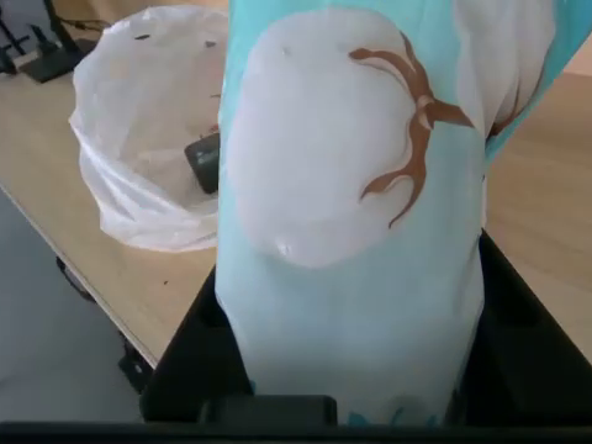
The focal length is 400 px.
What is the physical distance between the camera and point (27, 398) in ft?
4.94

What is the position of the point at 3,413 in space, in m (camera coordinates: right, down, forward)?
(-1.001, 0.659, 1.459)

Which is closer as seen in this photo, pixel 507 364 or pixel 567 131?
pixel 507 364

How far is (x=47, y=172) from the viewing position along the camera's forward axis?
65.2cm

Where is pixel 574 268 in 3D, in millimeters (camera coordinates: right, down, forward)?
(193, 32, 267)

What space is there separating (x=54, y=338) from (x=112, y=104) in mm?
1544

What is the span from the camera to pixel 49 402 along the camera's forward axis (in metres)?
1.48

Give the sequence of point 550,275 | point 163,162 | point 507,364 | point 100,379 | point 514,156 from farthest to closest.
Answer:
point 100,379, point 163,162, point 514,156, point 550,275, point 507,364

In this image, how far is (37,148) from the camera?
0.74 m

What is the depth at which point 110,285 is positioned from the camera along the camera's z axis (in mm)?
399

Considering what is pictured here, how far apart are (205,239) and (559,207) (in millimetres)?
298

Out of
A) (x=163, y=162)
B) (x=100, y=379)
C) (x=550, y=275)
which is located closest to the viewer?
(x=550, y=275)

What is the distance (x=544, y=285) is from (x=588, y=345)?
48 millimetres

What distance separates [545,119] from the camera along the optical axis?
1.302ft

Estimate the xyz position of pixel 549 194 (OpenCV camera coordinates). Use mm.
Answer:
(212, -23, 323)

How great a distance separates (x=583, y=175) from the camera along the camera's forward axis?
0.33 meters

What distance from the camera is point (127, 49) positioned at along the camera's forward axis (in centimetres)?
44.6

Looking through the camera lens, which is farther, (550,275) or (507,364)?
(550,275)

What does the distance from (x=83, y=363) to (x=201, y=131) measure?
4.463ft

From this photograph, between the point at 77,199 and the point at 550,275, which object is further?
the point at 77,199

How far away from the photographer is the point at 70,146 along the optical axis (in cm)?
70.4

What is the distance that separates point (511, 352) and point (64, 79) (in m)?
1.23

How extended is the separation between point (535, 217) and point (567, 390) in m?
0.29
